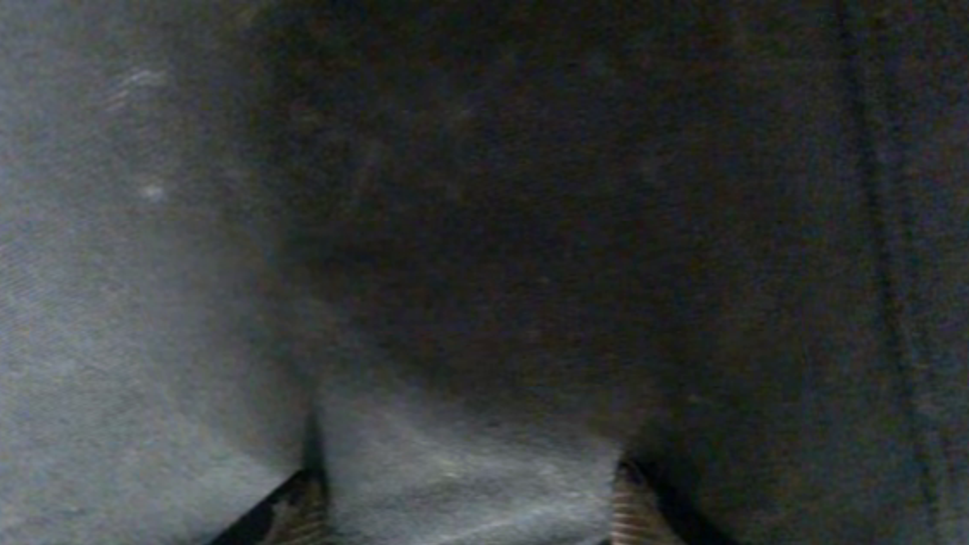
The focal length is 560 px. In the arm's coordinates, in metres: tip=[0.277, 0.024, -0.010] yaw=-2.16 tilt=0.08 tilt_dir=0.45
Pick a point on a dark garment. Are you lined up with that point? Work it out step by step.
Dark garment: pixel (526, 238)
Where the gripper would land: (467, 487)
Gap right in the image ≈ 0.009 m
Gap up in the image ≈ 0.044 m
Image right, in the arm's axes = (cos(yaw), sin(yaw)) = (cos(-2.16), sin(-2.16)) = (-0.556, -0.831)
Image up, in the arm's axes = (-sin(yaw), cos(yaw)) = (0.831, -0.556)
Move = gap right × image right + gap up × image up = 0.009 × (-0.556, -0.831) + 0.044 × (0.831, -0.556) = (0.032, -0.032) m
New position = tip + move = (0.277, 0.024) + (0.032, -0.032) = (0.309, -0.008) m
Distance to move = √(0.032² + (-0.032)²) = 0.045 m
Lined up (within 0.02 m)? 0.045 ≥ 0.02, so no
